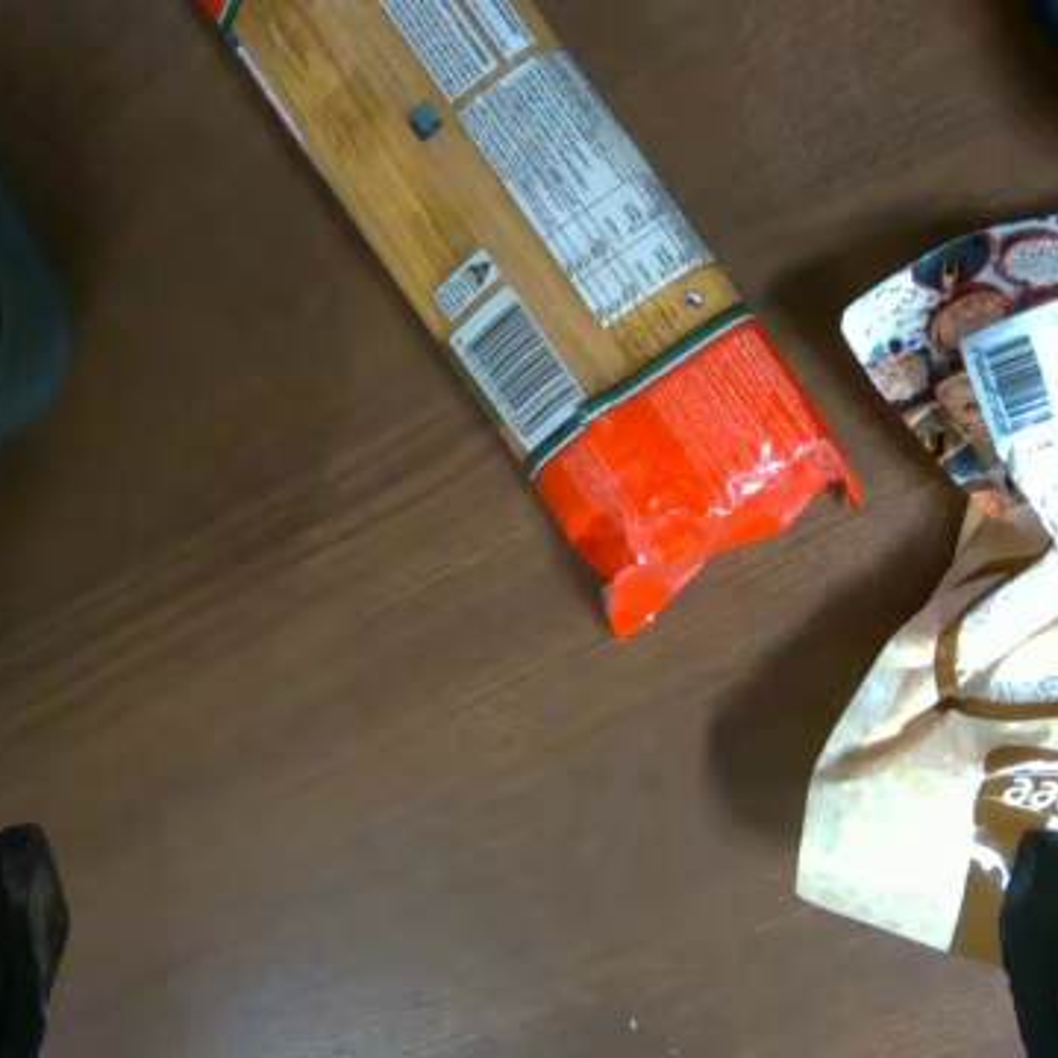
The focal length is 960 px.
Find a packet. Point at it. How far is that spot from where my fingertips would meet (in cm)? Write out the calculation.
Where the fingertips would meet: pixel (533, 877), depth: about 9.5 cm
Packet: pixel (506, 201), depth: about 28.6 cm
Ahead = object depth - fingertip depth = 28.6 - 9.5 = 19.1 cm
Right of the fingertips: about -0.8 cm
Down from the fingertips: about -13.3 cm
Distance = sqrt(ahead^2 + right^2 + down^2) = sqrt(19.1^2 + (-0.8)^2 + (-13.3)^2) = 23.3 cm
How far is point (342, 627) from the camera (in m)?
0.342
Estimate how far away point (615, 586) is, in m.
0.293
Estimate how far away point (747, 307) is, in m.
0.302
